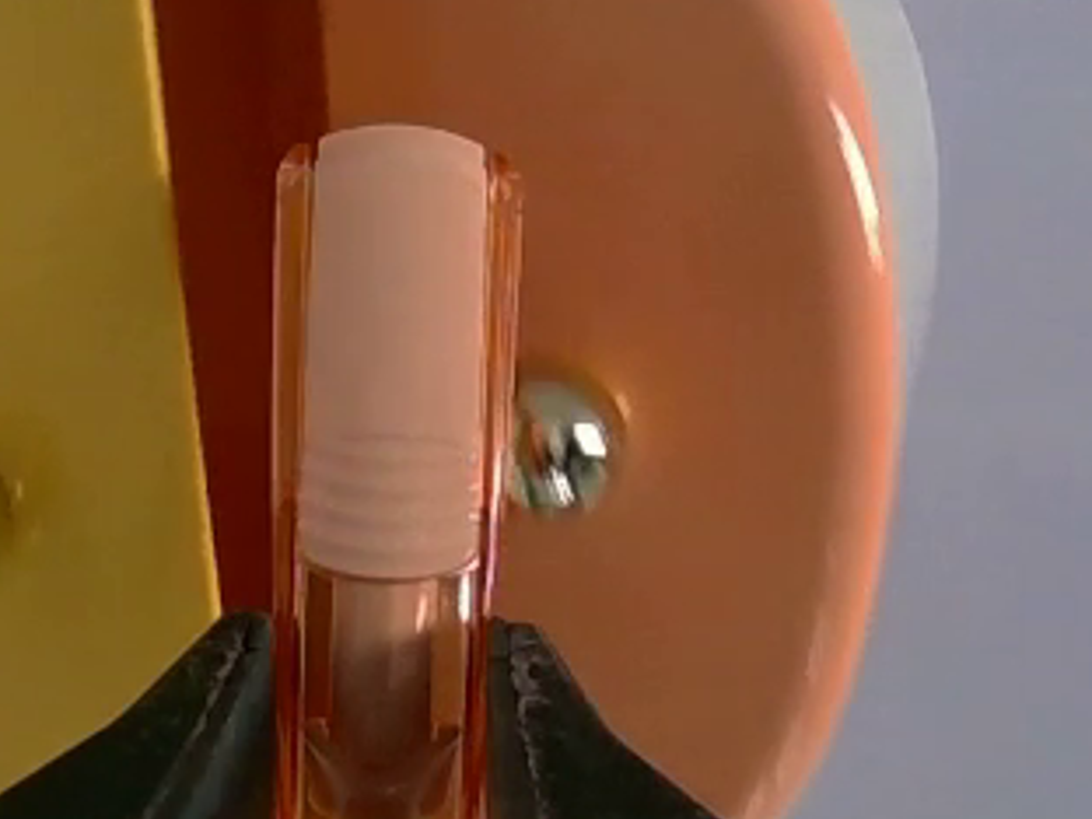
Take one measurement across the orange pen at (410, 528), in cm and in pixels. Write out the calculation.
Physical size ~ 2.2 cm
Endpoints: (273, 525), (494, 531)
Size in pixels = sqrt((494 - 273)**2 + (531 - 525)**2) = 221 px
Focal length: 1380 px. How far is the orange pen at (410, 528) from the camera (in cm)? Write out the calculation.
Depth = focal length * physical size / size in pixels = 1380 * 2.2 / 221 = 13.7 cm
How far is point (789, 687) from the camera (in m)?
0.203
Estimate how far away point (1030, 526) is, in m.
0.572
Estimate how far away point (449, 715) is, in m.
0.140
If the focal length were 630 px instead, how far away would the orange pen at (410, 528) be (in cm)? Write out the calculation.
Depth = focal length * physical size / size in pixels = 630 * 2.2 / 221 = 6.3 cm
